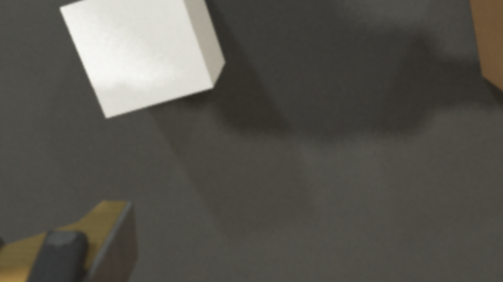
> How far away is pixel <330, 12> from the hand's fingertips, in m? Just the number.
0.112
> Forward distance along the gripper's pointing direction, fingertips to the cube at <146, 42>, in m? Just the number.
0.073
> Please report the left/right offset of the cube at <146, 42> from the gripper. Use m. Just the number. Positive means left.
0.053
